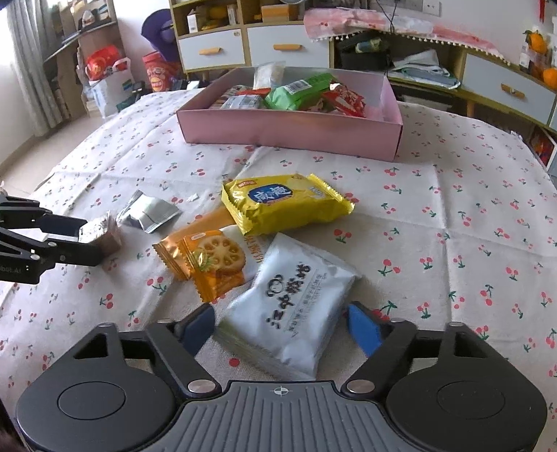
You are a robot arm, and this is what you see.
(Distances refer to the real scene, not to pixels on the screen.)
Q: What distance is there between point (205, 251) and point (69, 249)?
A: About 0.107 m.
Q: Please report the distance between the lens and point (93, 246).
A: About 0.181 m.
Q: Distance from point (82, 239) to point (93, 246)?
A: About 0.022 m.
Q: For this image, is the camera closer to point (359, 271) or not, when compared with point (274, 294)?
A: No.
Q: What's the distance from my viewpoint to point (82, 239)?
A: About 0.188 m.
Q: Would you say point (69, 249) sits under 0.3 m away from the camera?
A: Yes.
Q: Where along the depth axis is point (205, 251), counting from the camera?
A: About 0.168 m.
